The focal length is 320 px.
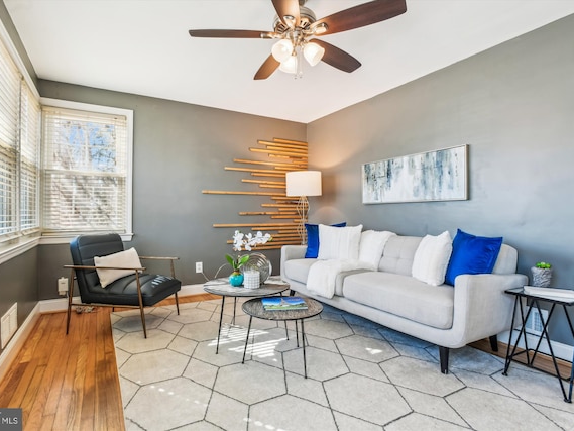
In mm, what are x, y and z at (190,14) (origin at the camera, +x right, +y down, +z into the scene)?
(-686, -1417, 2253)

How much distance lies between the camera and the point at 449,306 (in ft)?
6.98

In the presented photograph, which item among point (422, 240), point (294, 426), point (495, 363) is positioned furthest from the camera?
point (422, 240)

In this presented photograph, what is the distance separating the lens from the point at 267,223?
15.3ft

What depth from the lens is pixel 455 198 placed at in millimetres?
3032

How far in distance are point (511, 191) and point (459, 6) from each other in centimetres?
145

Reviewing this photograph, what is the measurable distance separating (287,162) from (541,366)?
3608mm

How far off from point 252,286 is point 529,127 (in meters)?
2.48

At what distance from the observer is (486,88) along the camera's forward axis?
9.25ft

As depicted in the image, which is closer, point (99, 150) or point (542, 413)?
point (542, 413)

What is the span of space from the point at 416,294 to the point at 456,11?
1.98m

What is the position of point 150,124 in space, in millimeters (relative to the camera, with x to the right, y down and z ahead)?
(-1648, -1096, 3836)

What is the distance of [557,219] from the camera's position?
7.91ft

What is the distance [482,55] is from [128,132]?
365 centimetres

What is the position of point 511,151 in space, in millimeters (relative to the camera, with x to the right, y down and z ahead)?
(1806, -512, 2665)

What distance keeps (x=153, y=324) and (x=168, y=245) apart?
3.92ft

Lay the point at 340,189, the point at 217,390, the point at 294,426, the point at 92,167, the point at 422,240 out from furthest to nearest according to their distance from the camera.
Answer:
1. the point at 340,189
2. the point at 92,167
3. the point at 422,240
4. the point at 217,390
5. the point at 294,426

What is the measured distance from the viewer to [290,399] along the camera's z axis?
71.0 inches

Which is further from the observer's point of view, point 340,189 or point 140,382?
point 340,189

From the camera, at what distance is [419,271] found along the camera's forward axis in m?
2.72

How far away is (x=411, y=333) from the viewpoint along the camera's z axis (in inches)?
92.8

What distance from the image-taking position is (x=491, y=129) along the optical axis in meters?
2.79

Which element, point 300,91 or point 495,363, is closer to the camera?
point 495,363
